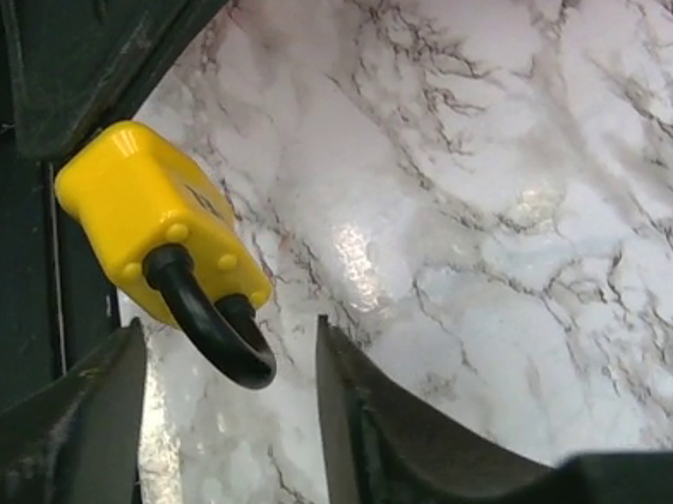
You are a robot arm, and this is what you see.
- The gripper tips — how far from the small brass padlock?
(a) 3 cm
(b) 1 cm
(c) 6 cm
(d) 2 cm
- (a)
